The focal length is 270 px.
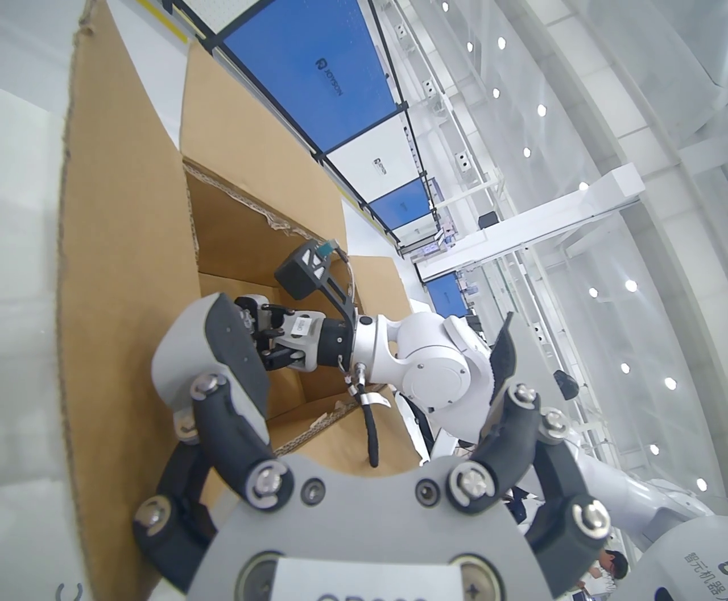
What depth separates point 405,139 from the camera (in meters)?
3.086

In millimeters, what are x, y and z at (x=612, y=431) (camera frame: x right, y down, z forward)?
(5015, 2731, 5322)

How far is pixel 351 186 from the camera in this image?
3648 mm

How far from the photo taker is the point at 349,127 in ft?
8.932

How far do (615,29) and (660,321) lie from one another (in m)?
4.623

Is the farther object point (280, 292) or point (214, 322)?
point (280, 292)

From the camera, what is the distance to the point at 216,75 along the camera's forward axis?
241 mm

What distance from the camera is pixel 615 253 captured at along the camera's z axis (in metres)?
4.709

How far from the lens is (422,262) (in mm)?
6372

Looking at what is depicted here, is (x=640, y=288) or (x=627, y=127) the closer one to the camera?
(x=627, y=127)

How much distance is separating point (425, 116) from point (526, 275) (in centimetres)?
414.3

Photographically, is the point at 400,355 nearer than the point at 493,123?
Yes

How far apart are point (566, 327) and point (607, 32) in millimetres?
5189

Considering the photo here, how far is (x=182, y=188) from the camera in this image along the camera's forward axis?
189mm

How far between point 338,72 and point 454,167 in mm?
4490

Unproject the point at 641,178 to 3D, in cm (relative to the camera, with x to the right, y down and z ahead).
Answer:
(409.8, -185.9, 381.1)

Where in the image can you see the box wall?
[129, 228]

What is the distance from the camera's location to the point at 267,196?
28.9 centimetres
